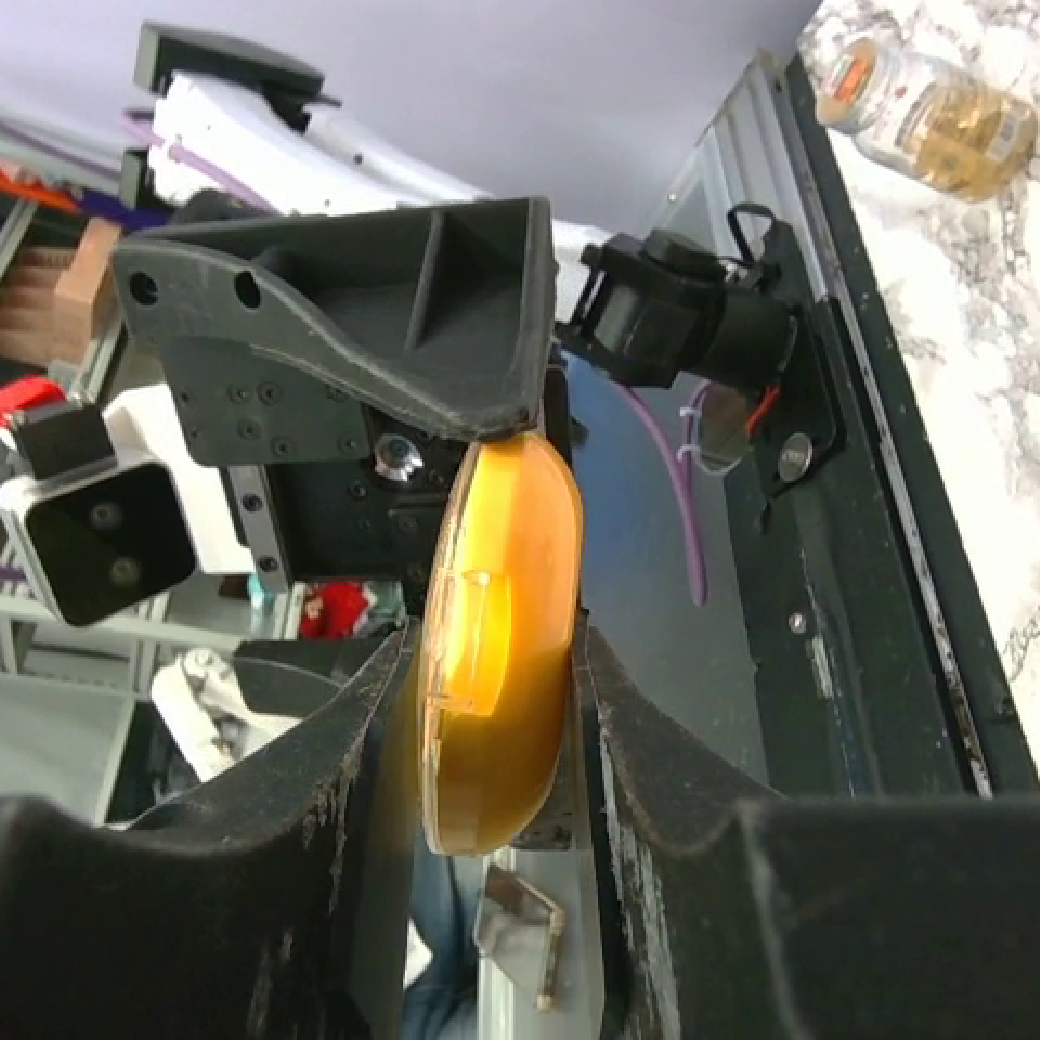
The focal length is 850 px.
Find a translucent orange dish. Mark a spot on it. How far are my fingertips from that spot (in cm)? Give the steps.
Where the fingertips would meet: pixel (499, 637), depth ≈ 14.9 cm
Translucent orange dish: pixel (508, 568), depth ≈ 11.7 cm
Forward = object depth − fingertip depth = 11.7 − 14.9 = -3.2 cm
Right of the fingertips ≈ 0.2 cm
Down from the fingertips ≈ -1.4 cm
Distance = √(forward² + right² + down²) = √((-3.2)² + 0.2² + (-1.4)²) = 3.5 cm
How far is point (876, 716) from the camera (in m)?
0.419
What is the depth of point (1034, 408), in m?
0.372
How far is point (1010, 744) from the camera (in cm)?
35.0
